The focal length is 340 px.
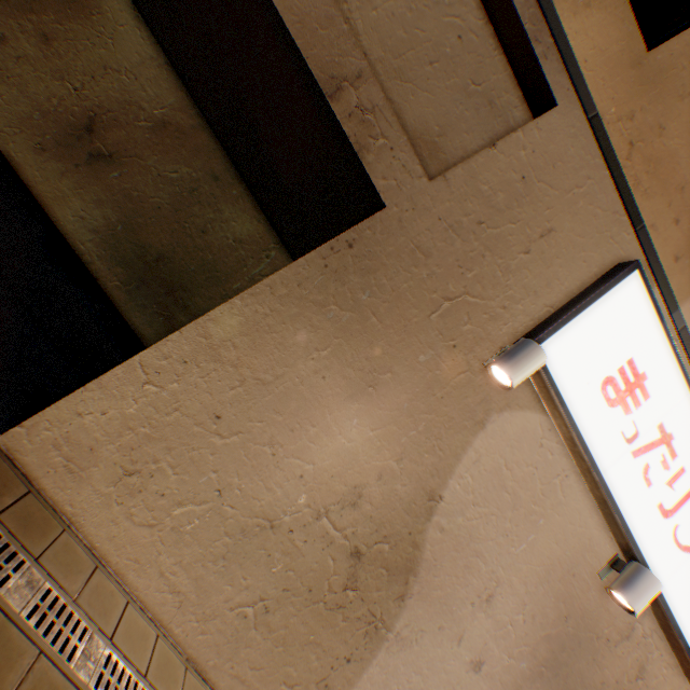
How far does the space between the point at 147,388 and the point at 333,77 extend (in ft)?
9.31

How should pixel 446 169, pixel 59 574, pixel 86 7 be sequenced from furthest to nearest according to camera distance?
1. pixel 86 7
2. pixel 446 169
3. pixel 59 574

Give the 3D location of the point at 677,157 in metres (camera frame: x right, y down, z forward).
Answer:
(3.67, -2.06, 3.80)

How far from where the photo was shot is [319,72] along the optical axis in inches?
108

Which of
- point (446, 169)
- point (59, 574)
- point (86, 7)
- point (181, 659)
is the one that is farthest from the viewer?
point (86, 7)

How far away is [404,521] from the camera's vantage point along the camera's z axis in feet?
10.1

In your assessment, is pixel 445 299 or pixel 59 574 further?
pixel 445 299

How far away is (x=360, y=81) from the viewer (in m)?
2.84

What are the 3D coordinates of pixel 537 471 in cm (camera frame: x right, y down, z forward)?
(193, 127, 346)

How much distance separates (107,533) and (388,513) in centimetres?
217

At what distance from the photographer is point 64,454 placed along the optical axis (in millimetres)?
2393

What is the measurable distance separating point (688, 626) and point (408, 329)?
181 inches

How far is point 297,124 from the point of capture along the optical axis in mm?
3471

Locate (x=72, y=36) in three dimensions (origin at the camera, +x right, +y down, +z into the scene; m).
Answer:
(-4.76, -5.40, 6.04)

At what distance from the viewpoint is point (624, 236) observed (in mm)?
3646

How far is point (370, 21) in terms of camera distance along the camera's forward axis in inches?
123

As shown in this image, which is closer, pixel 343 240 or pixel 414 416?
pixel 343 240

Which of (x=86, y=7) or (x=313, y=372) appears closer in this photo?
(x=313, y=372)

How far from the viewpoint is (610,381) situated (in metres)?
3.36

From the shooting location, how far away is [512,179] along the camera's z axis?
3260 millimetres

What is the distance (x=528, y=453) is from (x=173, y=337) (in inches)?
134

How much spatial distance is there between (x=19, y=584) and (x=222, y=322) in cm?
184

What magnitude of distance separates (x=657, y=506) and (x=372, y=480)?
10.2 feet
